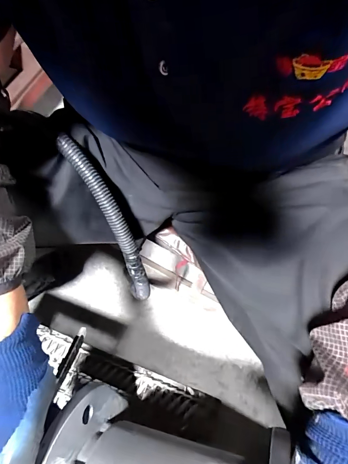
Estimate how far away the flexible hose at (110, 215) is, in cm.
37.9
